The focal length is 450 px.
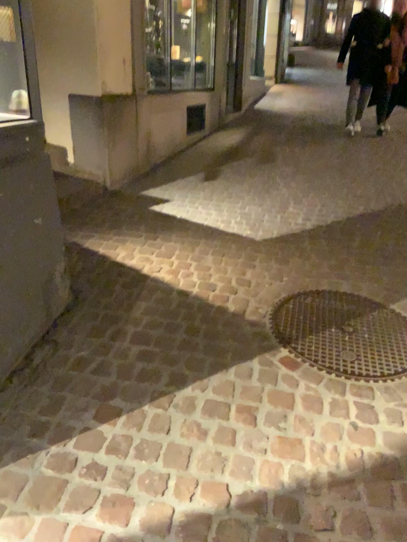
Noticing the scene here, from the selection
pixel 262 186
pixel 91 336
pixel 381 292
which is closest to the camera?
pixel 91 336

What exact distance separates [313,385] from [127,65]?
116 inches

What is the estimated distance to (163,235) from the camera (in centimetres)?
306

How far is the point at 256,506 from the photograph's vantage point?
1.34m

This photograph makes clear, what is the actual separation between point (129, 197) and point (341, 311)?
211 cm

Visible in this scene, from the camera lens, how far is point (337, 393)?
1777 millimetres

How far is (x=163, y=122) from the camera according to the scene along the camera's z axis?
4.62 meters

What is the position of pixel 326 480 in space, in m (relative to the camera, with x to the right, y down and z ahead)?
(0.39, 0.68, 1.43)

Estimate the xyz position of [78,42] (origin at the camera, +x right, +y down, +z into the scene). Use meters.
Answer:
(-1.01, -1.81, 3.67)

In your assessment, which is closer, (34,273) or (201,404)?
(201,404)

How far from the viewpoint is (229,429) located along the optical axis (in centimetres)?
160

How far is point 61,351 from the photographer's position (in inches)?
76.4

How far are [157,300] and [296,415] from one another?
945 mm

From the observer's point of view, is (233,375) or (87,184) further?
(87,184)

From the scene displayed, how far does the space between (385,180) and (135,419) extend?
3390 millimetres

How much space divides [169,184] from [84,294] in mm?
1907

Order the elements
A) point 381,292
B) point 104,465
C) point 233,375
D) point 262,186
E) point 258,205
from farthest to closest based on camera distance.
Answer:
1. point 262,186
2. point 258,205
3. point 381,292
4. point 233,375
5. point 104,465

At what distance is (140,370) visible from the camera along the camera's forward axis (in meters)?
1.86

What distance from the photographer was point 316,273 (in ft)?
8.69

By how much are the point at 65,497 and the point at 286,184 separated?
320 centimetres

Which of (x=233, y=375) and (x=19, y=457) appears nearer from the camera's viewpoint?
(x=19, y=457)

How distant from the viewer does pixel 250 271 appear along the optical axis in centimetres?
265

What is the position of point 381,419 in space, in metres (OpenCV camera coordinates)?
(0.66, 0.57, 1.67)
